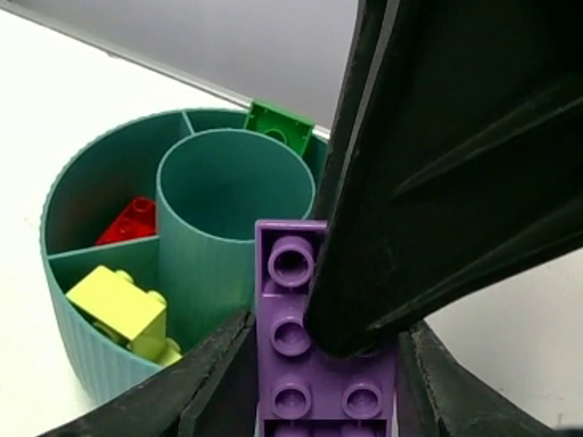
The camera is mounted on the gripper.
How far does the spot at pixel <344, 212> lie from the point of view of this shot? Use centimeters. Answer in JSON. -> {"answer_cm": 11.6}
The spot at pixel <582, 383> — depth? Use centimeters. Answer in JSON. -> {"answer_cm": 35.5}
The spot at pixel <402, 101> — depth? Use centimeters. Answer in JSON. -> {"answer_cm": 10.9}
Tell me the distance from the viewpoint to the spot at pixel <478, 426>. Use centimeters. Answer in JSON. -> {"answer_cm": 7.7}
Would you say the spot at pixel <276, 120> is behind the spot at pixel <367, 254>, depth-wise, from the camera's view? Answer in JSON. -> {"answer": true}
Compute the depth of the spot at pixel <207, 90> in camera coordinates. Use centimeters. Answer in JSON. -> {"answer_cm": 48.7}
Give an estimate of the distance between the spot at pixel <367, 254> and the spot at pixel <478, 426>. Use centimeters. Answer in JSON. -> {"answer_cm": 4.7}
